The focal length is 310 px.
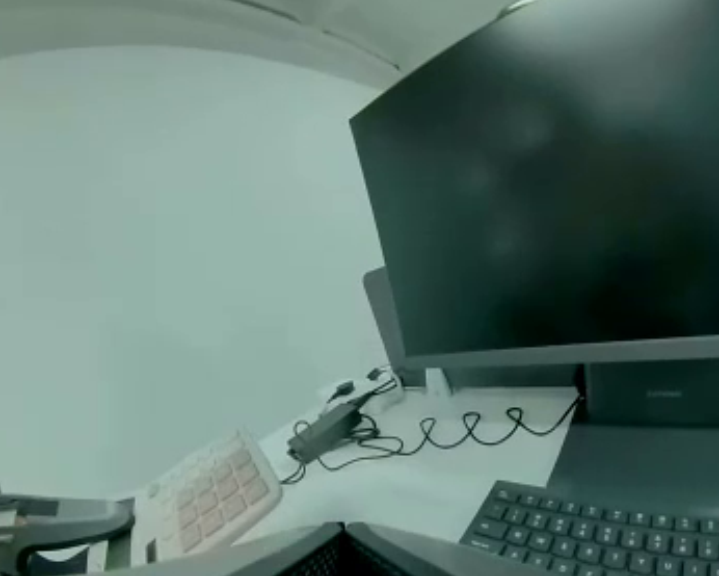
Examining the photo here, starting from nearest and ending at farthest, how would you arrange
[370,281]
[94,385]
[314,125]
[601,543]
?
[601,543], [370,281], [94,385], [314,125]

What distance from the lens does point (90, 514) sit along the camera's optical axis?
0.136 meters

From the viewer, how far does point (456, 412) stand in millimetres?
435

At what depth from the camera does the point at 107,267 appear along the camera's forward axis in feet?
3.170

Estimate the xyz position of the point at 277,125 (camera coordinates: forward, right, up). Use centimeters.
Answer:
(165.2, -42.3, 87.7)

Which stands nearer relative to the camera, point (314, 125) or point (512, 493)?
point (512, 493)

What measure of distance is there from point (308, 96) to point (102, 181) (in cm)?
129.9

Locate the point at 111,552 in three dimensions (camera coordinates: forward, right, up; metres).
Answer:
(0.131, -0.178, -0.169)

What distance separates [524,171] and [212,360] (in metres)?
1.162

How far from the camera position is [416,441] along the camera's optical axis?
15.42 inches

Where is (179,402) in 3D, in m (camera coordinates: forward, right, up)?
(0.982, -0.654, -0.381)

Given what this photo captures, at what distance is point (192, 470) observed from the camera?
0.191 m

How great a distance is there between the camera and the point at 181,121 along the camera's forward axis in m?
1.312

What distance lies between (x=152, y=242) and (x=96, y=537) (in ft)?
3.906

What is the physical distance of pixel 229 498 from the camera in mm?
157

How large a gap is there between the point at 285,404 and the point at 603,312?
1.227m

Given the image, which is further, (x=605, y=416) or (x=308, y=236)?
(x=308, y=236)

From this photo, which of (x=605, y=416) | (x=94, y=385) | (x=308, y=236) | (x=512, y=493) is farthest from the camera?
(x=308, y=236)

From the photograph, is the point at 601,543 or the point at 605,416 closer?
the point at 601,543

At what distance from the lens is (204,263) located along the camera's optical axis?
1204mm

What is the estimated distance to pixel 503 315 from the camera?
0.272 metres

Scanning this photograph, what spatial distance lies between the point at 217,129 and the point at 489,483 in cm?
169.2

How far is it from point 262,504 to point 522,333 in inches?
9.72
